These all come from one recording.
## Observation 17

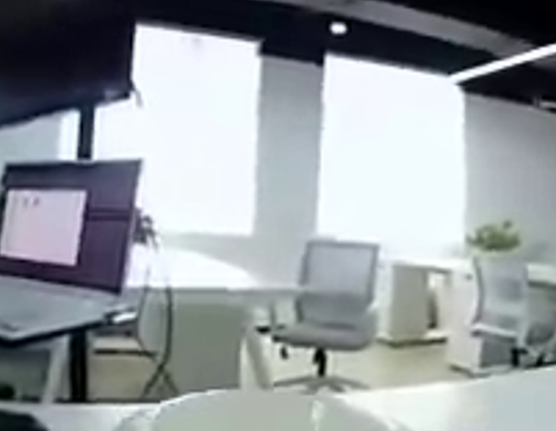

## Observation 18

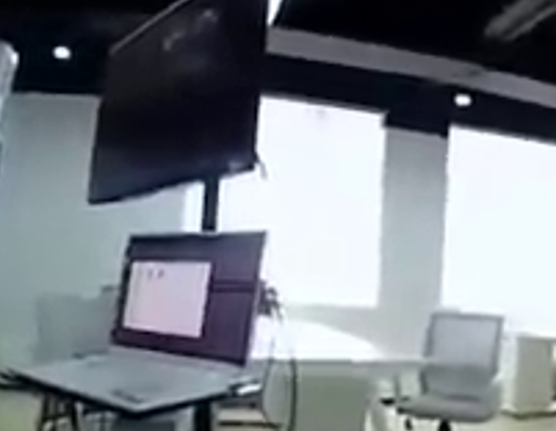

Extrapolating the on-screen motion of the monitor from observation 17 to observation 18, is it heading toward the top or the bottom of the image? The bottom
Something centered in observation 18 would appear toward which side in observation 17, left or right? Left
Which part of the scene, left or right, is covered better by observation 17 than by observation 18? Right
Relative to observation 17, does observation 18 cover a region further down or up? Up
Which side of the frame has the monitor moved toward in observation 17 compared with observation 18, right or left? Left
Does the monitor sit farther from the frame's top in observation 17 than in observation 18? No
